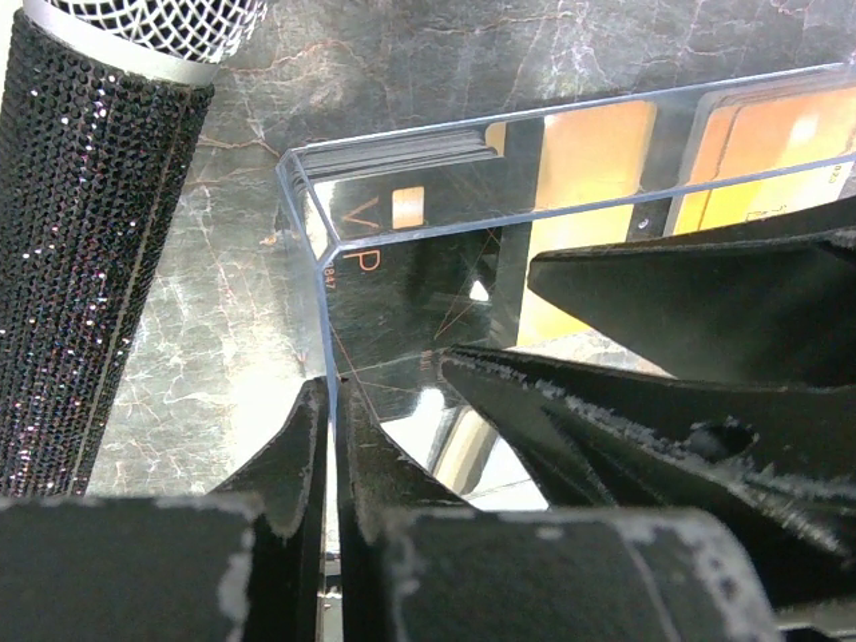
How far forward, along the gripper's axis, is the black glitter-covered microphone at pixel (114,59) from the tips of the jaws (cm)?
2.0cm.

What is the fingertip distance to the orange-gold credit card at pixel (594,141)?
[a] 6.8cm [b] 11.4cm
[b] 11.4cm

